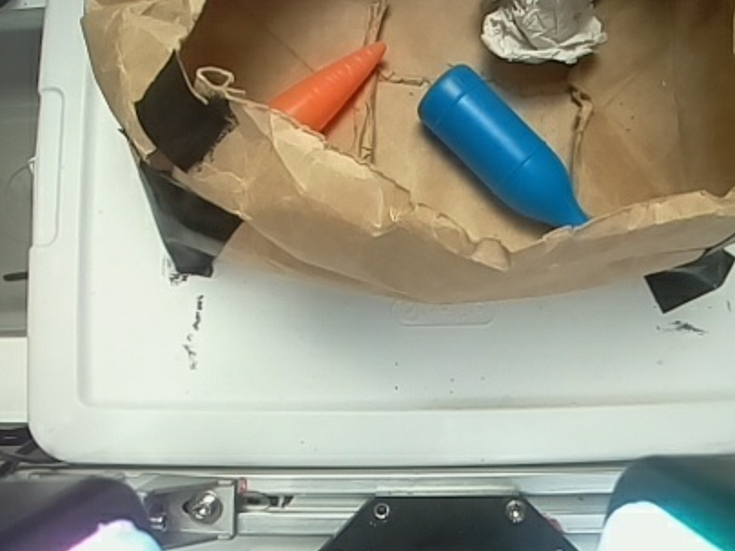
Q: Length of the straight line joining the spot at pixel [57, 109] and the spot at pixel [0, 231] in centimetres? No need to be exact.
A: As the crow flies, the spot at pixel [57, 109] to the spot at pixel [0, 231] is 8cm.
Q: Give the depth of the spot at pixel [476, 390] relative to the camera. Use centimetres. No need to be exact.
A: In camera coordinates, the spot at pixel [476, 390] has a depth of 28cm.
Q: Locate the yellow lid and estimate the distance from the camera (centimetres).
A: I can't find the yellow lid in this picture.
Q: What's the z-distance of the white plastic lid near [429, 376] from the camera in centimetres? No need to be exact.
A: Looking through the camera, the white plastic lid near [429, 376] is about 29cm away.
